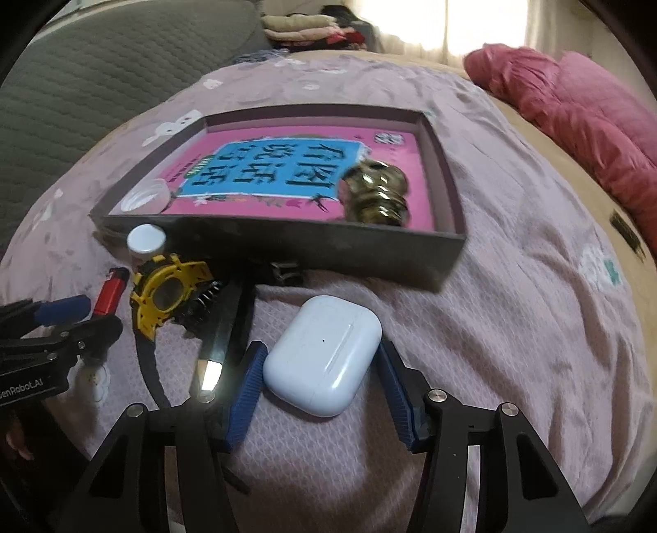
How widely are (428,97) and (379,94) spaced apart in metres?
0.101

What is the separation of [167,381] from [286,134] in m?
0.274

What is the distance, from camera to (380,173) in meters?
0.124

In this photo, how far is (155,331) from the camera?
0.428 ft

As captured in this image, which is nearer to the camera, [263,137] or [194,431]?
[194,431]

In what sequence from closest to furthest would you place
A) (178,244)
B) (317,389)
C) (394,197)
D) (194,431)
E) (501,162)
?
1. (194,431)
2. (317,389)
3. (394,197)
4. (178,244)
5. (501,162)

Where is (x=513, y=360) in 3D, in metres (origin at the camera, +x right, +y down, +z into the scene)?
(0.097, 0.041, 0.099)

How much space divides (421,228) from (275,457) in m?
0.151

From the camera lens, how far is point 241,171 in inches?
8.20

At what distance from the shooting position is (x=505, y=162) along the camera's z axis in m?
0.229

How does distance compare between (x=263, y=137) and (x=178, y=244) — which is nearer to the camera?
(x=178, y=244)

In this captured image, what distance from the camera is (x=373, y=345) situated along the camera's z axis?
0.105 m

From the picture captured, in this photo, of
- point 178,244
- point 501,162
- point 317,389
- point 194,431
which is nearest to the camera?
point 194,431

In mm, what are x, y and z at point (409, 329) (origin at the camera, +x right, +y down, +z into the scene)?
(43, 24, 121)

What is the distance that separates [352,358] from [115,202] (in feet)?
0.876

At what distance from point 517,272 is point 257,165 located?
0.754 feet

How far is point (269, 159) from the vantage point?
0.219 metres

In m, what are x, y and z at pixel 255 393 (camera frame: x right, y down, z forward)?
(-0.027, 0.044, 0.090)

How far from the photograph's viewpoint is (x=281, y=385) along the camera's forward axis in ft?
0.309

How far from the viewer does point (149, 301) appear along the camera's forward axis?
12.4 centimetres

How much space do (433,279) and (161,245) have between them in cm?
16.2

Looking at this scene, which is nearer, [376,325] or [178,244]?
[376,325]

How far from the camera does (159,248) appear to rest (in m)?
0.132
